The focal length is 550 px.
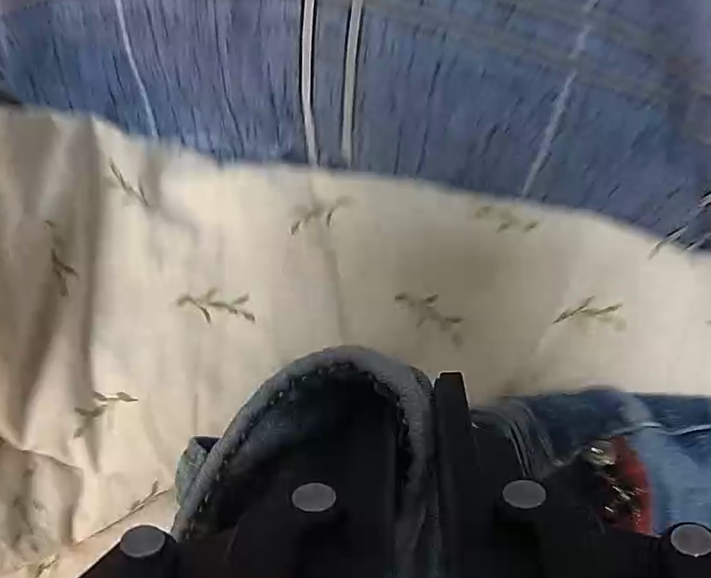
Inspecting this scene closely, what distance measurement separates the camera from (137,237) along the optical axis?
0.574 feet

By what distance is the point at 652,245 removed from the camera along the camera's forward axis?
193 mm

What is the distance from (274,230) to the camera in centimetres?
18.5

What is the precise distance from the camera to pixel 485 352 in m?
0.181

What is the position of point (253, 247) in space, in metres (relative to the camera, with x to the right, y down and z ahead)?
(-0.034, -0.013, 0.182)

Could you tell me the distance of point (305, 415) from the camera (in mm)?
126

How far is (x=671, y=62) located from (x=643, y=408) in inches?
4.67

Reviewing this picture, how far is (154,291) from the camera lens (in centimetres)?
17.0

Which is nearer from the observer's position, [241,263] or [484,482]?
[484,482]

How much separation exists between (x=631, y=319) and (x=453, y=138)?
0.095 metres

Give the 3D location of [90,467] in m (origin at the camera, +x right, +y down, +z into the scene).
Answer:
(-0.083, 0.056, 0.151)

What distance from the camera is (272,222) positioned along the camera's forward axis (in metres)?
0.186

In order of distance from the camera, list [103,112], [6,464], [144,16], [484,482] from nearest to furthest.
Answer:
1. [484,482]
2. [6,464]
3. [144,16]
4. [103,112]

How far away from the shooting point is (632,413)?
17.0 cm

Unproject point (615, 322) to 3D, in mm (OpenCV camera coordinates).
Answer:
(96, 13, 187)

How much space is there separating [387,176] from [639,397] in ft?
0.403

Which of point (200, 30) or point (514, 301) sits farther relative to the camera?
point (514, 301)

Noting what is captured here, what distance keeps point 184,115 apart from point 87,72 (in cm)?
4.3

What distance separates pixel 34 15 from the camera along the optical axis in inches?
6.13

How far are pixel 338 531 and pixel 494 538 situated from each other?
2.2cm

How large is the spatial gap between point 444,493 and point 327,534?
0.019m

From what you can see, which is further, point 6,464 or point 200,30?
point 200,30

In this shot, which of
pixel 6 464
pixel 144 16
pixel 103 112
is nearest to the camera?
pixel 6 464
